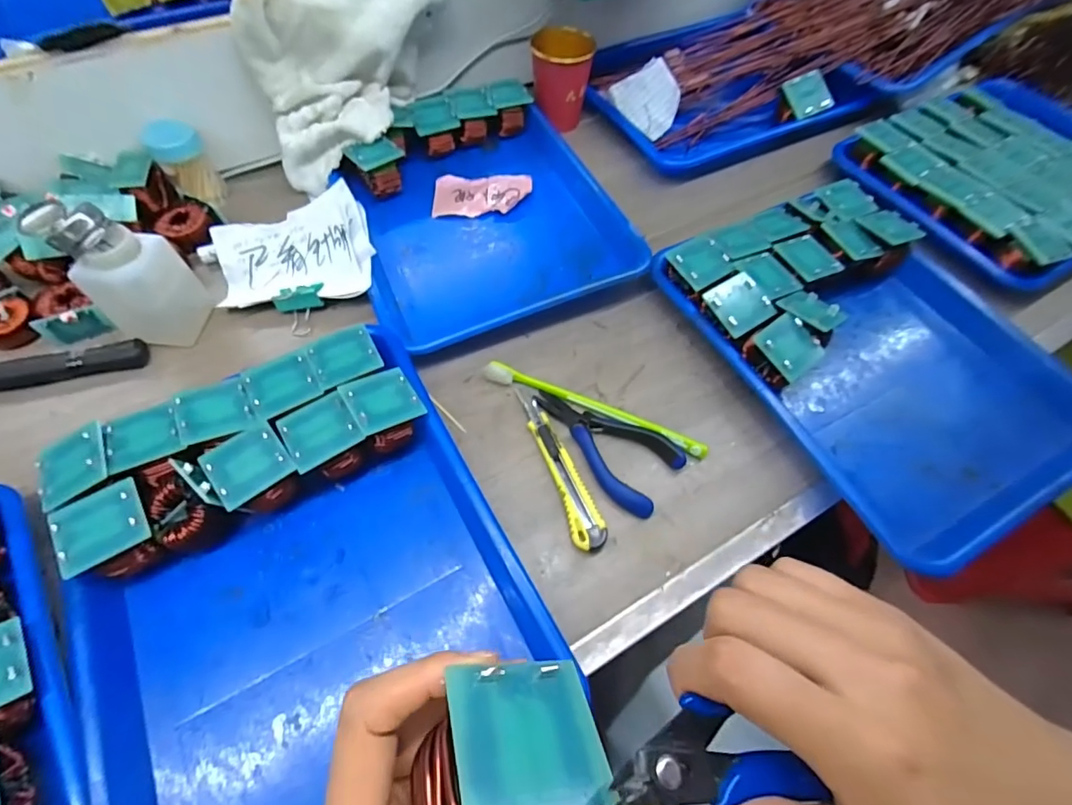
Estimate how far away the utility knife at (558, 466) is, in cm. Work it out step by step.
Edges: (533, 391), (596, 551)
Actual size parallel to the image plane ≈ 13.0 cm
Size in pixels = sqrt((596 - 533)^2 + (551 - 391)^2) = 172 px
Focal length ≈ 500 px
Distance from the camera = focal length * actual size / size in pixels = 500 * 13.0 / 172 = 37.8 cm
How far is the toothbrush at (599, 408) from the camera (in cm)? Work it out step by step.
Edges: (485, 367), (707, 452)
Actual size parallel to the image plane ≈ 19.5 cm
Size in pixels = sqrt((707 - 485)^2 + (452 - 367)^2) = 238 px
Distance from the camera = focal length * actual size / size in pixels = 500 * 19.5 / 238 = 41.0 cm
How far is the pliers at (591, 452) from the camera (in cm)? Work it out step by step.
Edges: (537, 391), (649, 517)
Actual size parallel to the image plane ≈ 13.1 cm
Size in pixels = sqrt((649 - 537)^2 + (517 - 391)^2) = 169 px
Distance from the camera = focal length * actual size / size in pixels = 500 * 13.1 / 169 = 38.8 cm
